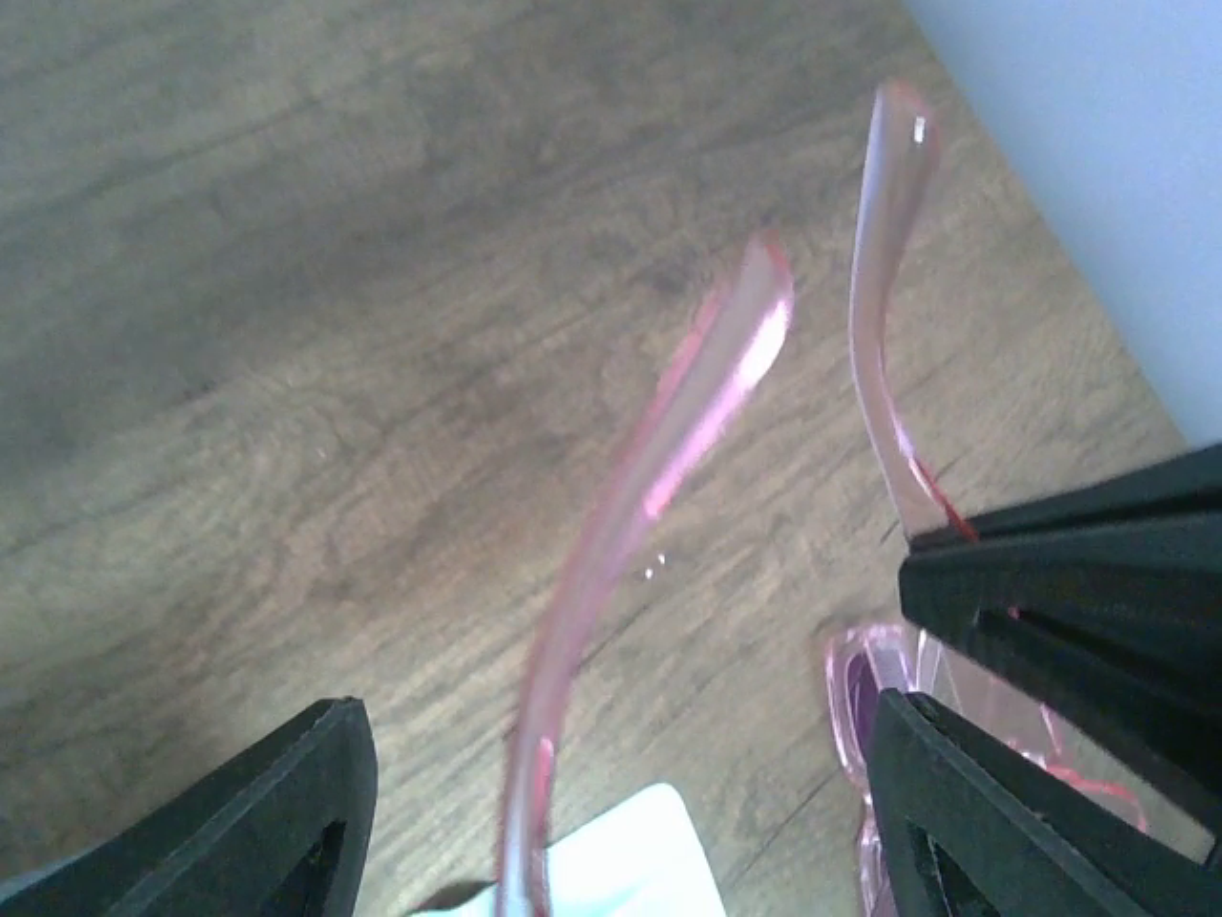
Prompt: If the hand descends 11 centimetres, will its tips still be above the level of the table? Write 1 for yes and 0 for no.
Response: 1

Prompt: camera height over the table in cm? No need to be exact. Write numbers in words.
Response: Twenty-seven centimetres

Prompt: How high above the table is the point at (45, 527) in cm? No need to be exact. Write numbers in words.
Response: Zero centimetres

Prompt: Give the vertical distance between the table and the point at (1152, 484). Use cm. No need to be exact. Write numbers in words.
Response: Nineteen centimetres

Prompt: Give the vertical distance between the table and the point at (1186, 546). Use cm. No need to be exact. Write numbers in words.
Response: Twenty centimetres

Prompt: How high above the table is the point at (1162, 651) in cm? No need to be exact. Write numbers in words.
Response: Eighteen centimetres

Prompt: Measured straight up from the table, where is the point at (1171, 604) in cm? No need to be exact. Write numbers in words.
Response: Twenty centimetres

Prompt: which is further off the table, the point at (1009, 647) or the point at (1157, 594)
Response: The point at (1157, 594)

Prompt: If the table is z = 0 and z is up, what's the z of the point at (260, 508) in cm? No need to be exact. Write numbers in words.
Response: Zero centimetres

